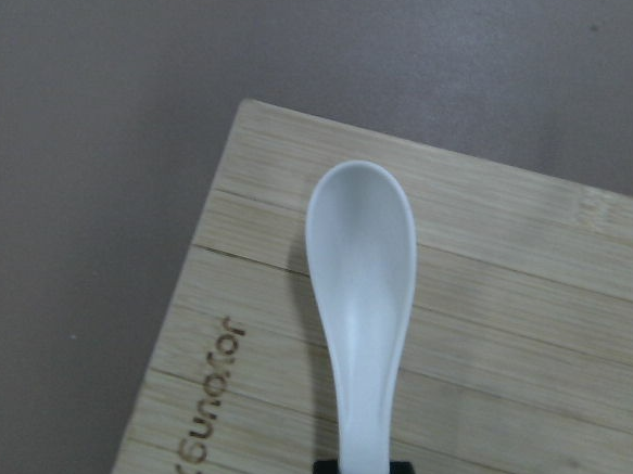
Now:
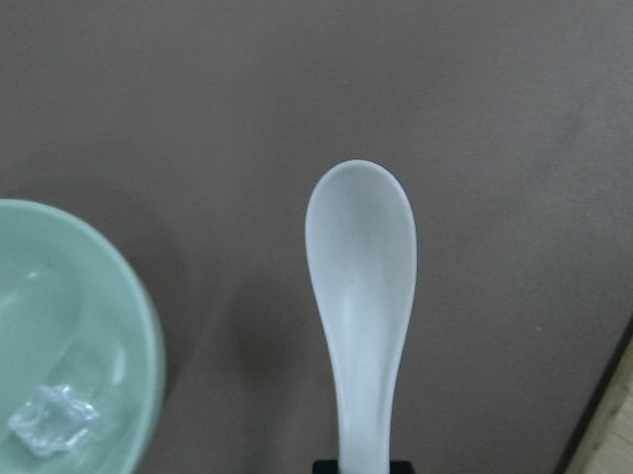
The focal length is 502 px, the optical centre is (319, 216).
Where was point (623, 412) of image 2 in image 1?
[140, 411]
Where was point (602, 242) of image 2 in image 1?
[138, 215]
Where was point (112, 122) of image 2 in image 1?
out of view
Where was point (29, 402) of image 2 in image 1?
out of view
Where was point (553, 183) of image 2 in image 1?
[78, 163]
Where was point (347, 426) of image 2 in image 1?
moved
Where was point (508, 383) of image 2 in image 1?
[41, 413]
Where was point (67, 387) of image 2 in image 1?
out of view
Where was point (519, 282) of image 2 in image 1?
[46, 289]
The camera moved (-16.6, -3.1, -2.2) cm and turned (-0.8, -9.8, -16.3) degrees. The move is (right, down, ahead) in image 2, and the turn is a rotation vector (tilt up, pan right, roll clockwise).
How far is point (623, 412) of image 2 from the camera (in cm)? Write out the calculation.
Match in image 1: (140, 411)
Lens distortion: small
With the camera's turn undone = (140, 411) rotated by (0.8, 9.8, 16.3) degrees = (189, 350)
Shift in x = 189 - 623 = -434 px
Pixels from centre = 189 - 319 = -130 px
Depth = (focal length * move right - pixels from centre * move ahead) / shift = (502 * (-16.6) - (-130) * (-2.2)) / (-434) = (-8333.2 - 286) / (-434) = -8619.2 / (-434) = 19.9 cm
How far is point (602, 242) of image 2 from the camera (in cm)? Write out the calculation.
Match in image 1: (138, 215)
Lens distortion: small
With the camera's turn undone = (138, 215) rotated by (0.8, 9.8, 16.3) degrees = (237, 172)
Shift in x = 237 - 602 = -365 px
Pixels from centre = 237 - 319 = -82 px
Depth = (focal length * move right - pixels from centre * move ahead) / shift = (502 * (-16.6) - (-82) * (-2.2)) / (-365) = (-8333.2 - 180.4) / (-365) = -8513.6 / (-365) = 23.3 cm
